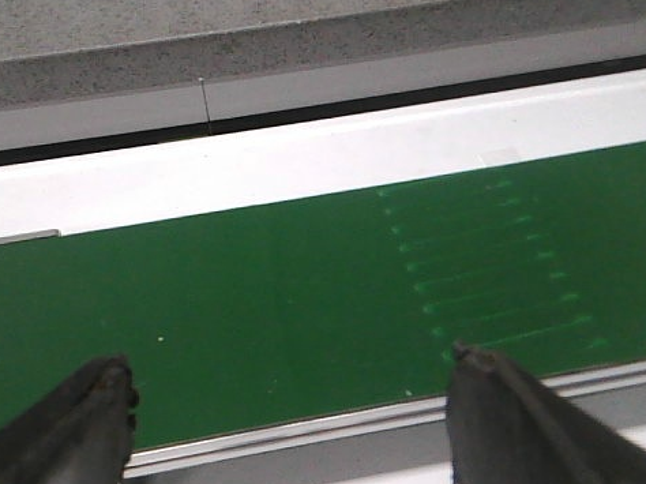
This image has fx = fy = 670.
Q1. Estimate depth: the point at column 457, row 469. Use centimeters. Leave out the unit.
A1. 11.8

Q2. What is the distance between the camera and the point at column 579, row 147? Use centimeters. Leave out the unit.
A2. 54.3

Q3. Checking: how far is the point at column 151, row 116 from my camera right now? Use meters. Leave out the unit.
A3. 0.556

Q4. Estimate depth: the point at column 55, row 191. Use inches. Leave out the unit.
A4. 20.7

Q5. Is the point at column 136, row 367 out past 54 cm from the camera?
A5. no

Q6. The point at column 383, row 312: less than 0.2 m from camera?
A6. no

